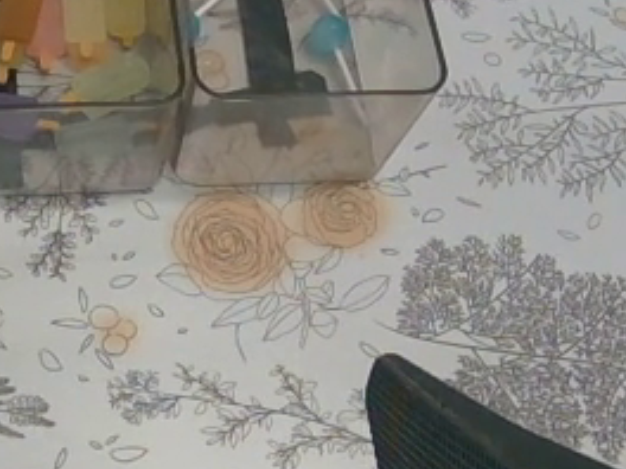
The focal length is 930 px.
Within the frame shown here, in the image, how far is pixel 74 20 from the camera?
1.081ft

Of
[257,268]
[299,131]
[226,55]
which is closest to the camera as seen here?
[299,131]

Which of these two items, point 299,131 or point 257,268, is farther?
point 257,268

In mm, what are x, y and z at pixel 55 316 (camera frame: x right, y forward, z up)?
(-83, 293, -27)

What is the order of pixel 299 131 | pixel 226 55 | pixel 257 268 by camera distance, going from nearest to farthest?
pixel 299 131, pixel 257 268, pixel 226 55

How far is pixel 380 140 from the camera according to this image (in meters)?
0.309

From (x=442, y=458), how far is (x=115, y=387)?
0.190 metres

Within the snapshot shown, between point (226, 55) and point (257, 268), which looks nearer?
point (257, 268)

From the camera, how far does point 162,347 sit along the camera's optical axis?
11.73 inches

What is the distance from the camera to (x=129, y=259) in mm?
308

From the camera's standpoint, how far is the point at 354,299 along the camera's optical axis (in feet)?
1.053

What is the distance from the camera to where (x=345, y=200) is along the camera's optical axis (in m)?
0.336

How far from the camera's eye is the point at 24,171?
29.1 cm

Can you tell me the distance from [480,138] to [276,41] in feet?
0.273

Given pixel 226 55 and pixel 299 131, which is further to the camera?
pixel 226 55

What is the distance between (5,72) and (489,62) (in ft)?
0.600

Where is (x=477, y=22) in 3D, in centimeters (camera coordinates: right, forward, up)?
(6.2, 38.2, 8.2)

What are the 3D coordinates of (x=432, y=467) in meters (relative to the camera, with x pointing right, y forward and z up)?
(0.015, 0.120, -0.029)

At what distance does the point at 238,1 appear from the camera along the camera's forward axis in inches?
14.17

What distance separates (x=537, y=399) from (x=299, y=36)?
0.155 metres

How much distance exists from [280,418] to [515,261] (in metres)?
0.103

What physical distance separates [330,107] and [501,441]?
0.610 feet

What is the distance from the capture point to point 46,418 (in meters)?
0.279
